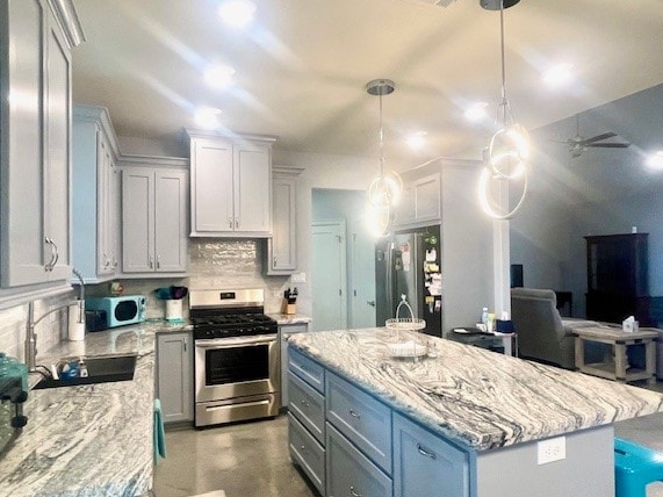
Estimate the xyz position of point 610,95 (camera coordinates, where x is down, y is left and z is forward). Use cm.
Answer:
(-113, -207, 328)

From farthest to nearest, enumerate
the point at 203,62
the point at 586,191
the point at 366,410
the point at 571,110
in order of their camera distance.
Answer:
the point at 586,191 → the point at 571,110 → the point at 203,62 → the point at 366,410

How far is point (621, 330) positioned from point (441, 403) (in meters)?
5.15

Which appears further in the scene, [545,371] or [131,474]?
[545,371]

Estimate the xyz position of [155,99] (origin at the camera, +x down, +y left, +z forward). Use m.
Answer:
(-1.09, 1.29, 3.34)

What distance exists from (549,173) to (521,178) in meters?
6.72

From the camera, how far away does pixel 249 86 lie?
3108mm

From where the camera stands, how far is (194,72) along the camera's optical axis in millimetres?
2879

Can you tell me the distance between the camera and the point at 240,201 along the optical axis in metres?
4.29

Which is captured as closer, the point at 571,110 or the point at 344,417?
the point at 344,417

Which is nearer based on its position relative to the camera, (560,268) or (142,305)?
(142,305)

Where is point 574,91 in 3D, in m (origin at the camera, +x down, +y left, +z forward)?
(-1.14, -1.76, 3.22)

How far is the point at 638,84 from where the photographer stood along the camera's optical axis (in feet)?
10.1

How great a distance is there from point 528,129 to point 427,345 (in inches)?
112

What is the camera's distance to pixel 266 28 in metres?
2.35

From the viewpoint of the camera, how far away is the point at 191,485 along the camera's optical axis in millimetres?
2937

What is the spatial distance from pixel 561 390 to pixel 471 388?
1.11ft

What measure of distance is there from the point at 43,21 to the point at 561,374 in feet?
7.89

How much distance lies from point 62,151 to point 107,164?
194cm

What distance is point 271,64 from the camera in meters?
2.76

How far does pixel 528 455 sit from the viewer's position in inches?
55.9

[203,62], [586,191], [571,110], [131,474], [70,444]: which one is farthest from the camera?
[586,191]

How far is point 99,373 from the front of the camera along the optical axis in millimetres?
2570
